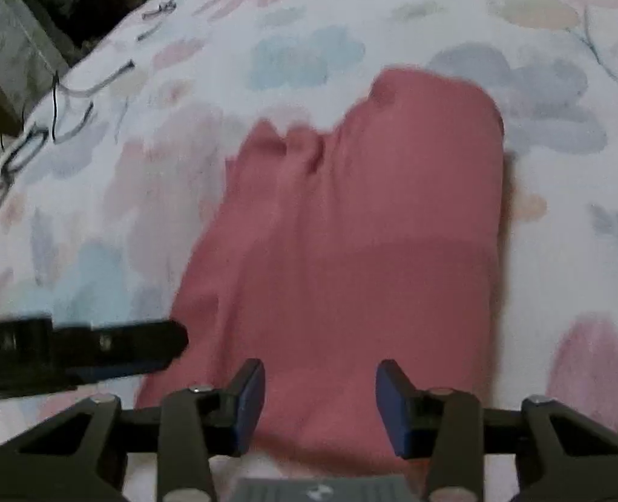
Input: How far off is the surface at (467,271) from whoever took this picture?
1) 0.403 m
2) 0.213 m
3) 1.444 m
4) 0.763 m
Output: 2
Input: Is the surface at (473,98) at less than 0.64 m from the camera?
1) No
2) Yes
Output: 2
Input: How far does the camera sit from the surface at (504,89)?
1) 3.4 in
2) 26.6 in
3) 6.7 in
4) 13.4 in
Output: 4
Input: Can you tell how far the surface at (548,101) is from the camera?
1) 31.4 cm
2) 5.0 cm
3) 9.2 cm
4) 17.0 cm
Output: 1
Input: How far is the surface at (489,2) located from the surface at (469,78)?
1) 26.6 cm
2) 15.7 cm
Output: 2
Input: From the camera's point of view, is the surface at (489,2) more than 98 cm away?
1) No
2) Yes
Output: 1
